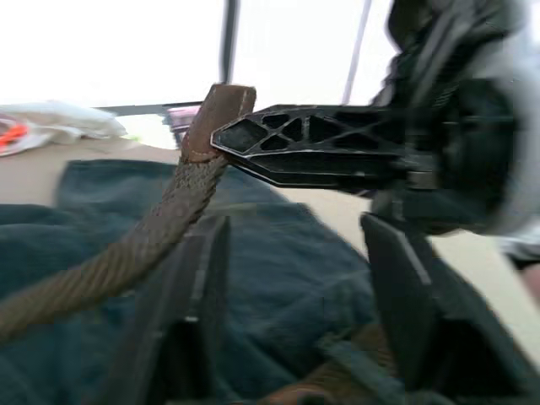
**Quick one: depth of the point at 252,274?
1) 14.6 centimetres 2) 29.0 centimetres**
2

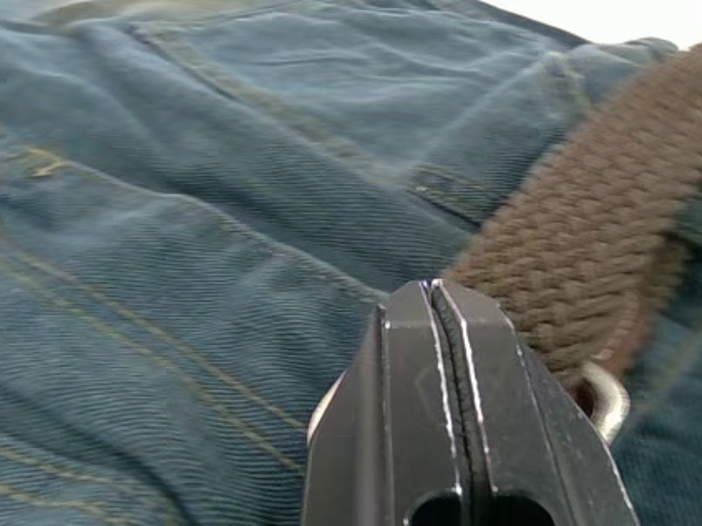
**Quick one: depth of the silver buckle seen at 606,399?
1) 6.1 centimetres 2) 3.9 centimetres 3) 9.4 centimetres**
3

